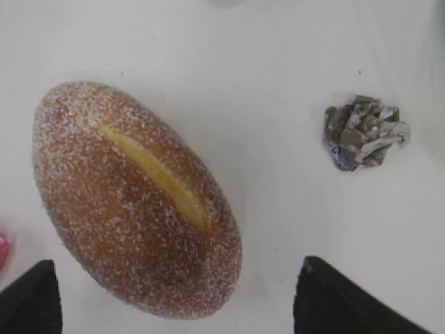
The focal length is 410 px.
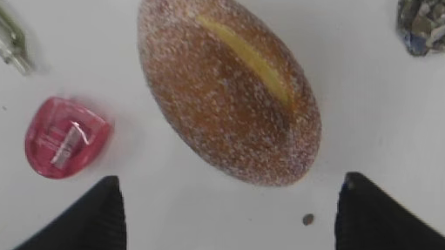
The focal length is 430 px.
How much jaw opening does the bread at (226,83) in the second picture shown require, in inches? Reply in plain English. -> Somewhere near 2.3 inches.
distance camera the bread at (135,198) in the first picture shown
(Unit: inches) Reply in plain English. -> Its depth is about 5.6 inches.
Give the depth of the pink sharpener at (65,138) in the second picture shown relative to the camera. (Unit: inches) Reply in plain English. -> Maybe 8.8 inches.
